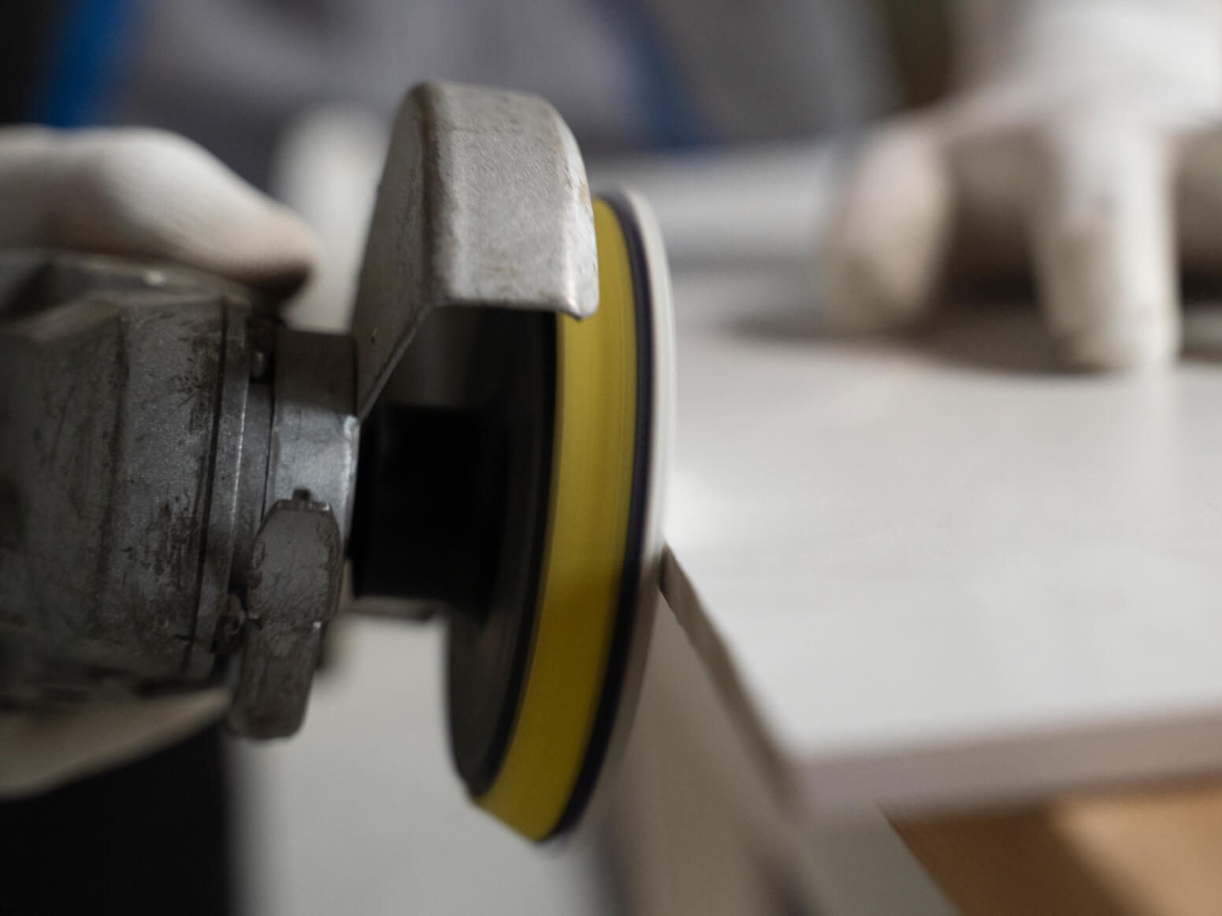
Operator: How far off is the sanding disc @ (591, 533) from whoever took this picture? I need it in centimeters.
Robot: 31.6 cm
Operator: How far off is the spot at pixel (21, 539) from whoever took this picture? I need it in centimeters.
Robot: 33.5 cm
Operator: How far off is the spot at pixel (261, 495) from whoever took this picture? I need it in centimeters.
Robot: 31.8 cm
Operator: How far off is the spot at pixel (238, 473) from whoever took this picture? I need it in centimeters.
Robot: 31.7 cm
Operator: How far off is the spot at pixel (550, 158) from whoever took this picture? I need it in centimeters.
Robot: 30.9 cm
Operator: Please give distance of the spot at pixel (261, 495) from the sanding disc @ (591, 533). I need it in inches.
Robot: 2.5 in
